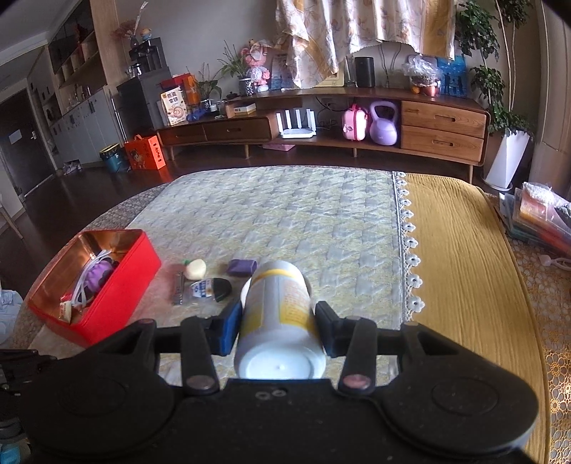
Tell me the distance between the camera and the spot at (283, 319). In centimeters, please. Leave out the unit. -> 10.8
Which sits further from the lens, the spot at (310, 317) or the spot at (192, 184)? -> spot at (192, 184)
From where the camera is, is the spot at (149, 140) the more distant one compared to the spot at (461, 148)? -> Yes.
